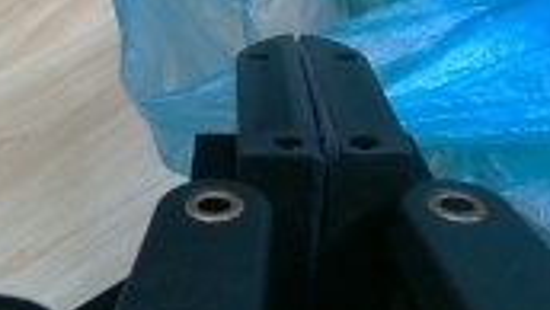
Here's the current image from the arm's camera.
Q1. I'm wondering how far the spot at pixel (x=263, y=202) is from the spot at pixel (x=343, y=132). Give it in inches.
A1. 0.6 inches

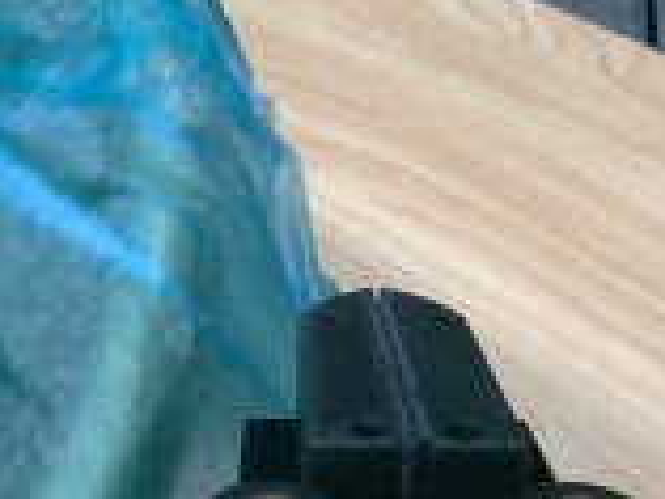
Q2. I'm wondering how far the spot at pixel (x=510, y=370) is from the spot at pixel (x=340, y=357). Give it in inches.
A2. 9.0 inches

